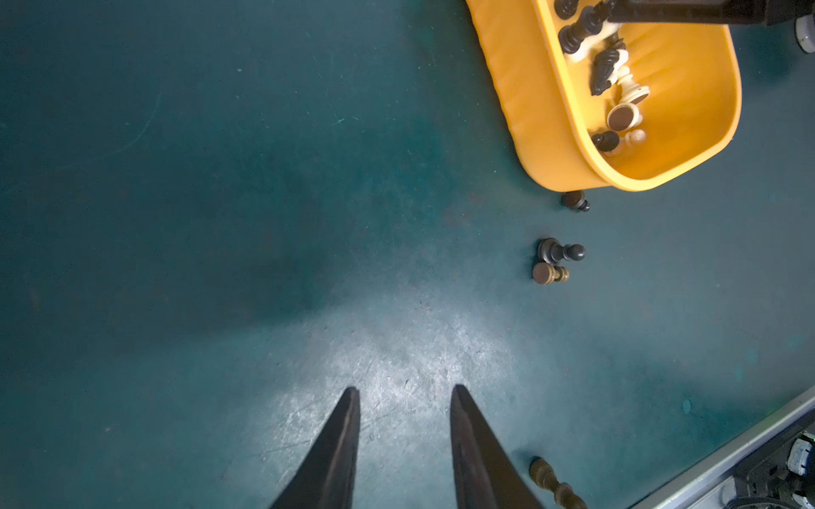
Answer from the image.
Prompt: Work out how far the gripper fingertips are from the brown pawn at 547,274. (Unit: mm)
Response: 158 millimeters

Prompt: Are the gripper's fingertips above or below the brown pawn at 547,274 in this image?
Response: below

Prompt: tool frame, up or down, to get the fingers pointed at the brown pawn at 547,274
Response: down

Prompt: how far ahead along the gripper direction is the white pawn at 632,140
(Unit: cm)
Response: 17.9 centimeters

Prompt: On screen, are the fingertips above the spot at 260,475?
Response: yes

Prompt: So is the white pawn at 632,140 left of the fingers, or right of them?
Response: right

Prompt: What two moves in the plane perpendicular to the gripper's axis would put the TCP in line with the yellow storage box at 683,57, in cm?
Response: 21.6 centimeters to the right, then 11.2 centimeters up

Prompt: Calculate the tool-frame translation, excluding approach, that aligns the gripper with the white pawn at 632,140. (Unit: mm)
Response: 184 millimeters to the right, then 57 millimeters up

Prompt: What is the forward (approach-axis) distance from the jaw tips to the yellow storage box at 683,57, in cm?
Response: 19.5 centimeters

